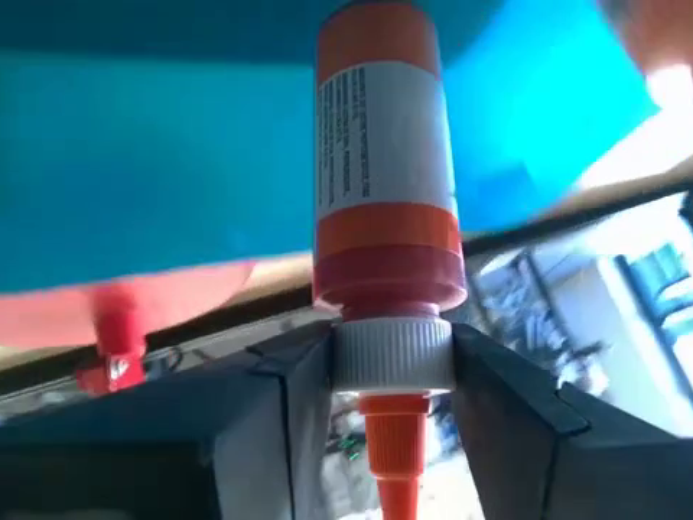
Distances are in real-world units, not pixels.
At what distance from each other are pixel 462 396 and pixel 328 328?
0.031 metres

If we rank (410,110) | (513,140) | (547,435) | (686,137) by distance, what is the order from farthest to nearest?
1. (686,137)
2. (513,140)
3. (410,110)
4. (547,435)

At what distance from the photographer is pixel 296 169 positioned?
165 mm

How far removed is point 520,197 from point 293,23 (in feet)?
0.330

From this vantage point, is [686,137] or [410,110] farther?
[686,137]

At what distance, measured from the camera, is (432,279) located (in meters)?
0.098

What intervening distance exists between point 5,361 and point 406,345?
1.259 feet

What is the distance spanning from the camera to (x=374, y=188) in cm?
10.3

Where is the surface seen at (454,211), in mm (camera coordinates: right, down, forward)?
(25, -11, 110)

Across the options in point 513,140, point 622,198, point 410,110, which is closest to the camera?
point 410,110

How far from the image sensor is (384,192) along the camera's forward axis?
102 millimetres

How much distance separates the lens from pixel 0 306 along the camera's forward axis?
209 mm

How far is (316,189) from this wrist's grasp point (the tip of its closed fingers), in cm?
4.1

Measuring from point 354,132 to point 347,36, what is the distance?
2.9 centimetres

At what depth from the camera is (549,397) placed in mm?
68

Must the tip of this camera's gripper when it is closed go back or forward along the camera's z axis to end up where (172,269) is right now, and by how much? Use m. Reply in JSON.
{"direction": "forward", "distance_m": 0.039}

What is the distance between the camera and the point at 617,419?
0.063m

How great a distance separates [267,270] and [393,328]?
0.863 ft

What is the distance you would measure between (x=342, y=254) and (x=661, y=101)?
0.103 m

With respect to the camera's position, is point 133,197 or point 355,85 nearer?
point 355,85

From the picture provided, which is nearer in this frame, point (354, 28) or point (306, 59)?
point (354, 28)

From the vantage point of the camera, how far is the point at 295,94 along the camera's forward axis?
6.24 inches

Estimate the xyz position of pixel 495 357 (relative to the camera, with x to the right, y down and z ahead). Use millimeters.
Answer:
(27, 17, 84)

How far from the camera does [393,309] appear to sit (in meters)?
0.099

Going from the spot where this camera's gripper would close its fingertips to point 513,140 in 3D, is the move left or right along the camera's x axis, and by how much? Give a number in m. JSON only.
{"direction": "right", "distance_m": 0.050}

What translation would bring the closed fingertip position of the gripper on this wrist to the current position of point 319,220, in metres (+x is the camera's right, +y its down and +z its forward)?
(-0.018, -0.028, 0.001)

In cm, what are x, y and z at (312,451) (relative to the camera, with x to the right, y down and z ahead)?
(-0.5, 3.1, 7.5)
